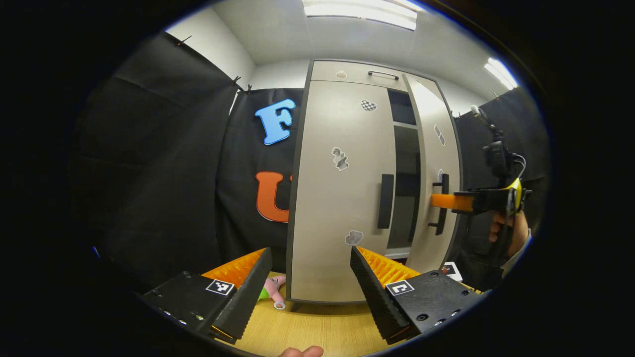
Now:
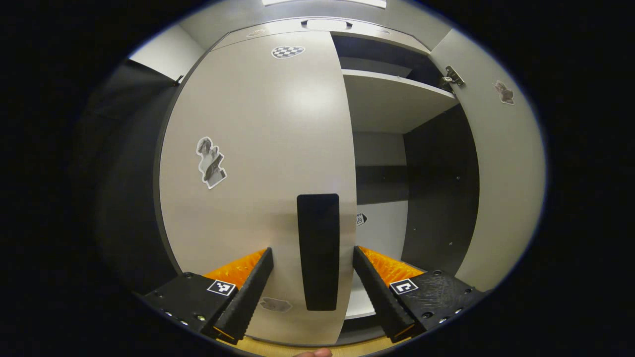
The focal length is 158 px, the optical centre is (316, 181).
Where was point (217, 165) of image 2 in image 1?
[344, 161]
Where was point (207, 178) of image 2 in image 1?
[338, 166]
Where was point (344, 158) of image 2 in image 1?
[392, 164]
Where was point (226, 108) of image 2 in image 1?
[346, 135]
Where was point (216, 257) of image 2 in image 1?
[333, 203]
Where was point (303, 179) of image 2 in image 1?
[379, 170]
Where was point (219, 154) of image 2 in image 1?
[345, 156]
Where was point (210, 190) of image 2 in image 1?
[340, 171]
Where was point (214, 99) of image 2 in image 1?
[337, 128]
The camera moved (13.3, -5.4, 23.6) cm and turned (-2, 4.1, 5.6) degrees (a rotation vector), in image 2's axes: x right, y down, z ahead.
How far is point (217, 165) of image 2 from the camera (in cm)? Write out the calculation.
Same point in image 1: (344, 161)
Lens distortion: too large to triangulate
Depth: about 13.6 cm
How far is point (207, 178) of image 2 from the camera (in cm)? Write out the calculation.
Same point in image 1: (338, 166)
Lens distortion: too large to triangulate
Depth: about 13.5 cm
